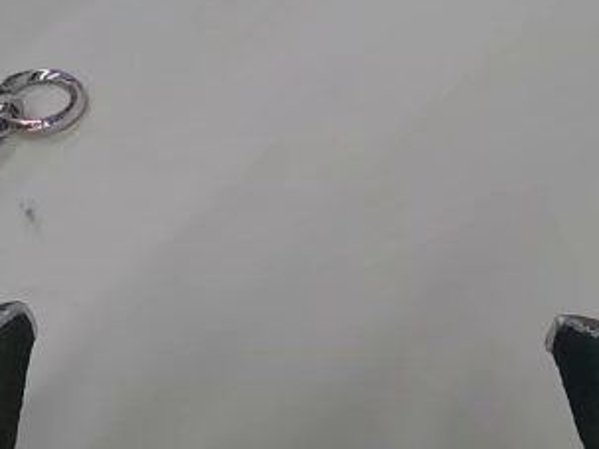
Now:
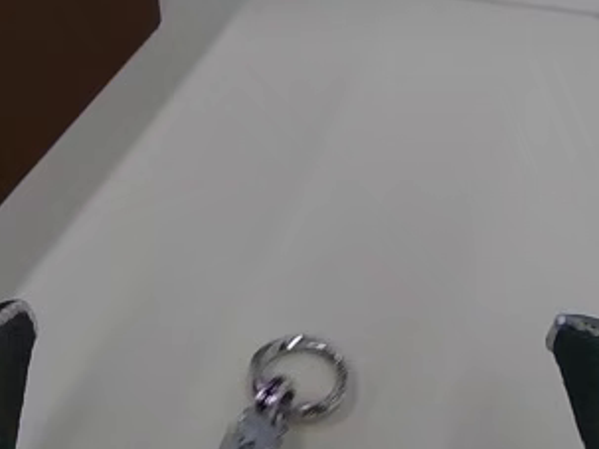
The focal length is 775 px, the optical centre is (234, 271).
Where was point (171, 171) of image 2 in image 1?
out of view
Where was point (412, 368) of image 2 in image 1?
[124, 118]
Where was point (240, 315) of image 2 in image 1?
[24, 44]
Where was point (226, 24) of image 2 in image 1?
out of view
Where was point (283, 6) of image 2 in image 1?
out of view
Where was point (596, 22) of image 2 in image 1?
out of view
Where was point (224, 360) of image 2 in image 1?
out of view
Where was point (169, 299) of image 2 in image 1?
out of view
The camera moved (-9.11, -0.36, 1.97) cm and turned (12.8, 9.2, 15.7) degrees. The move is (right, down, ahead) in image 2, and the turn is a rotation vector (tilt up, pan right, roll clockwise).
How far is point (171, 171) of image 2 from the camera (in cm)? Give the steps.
Match in image 1: out of view, so can't triangulate
Estimated depth ≈ 20.2 cm
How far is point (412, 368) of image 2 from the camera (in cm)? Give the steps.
Match in image 1: (124, 118)
Lens distortion: small
With the camera's turn undone = (124, 118) rotated by (-12.8, -9.2, -15.7) degrees = (-18, 342)
Disparity in x = -18 − 412 = -430 px
Pixels from centre = -18 − 234 = -252 px
Depth = (focal length × move right − pixels from centre × move ahead) ÷ disparity = (775 × (-9.11) − (-252) × 1.97) ÷ (-430) = (-7060.25 − (-496.44)) ÷ (-430) = -6563.81 ÷ (-430) = 15.3 cm
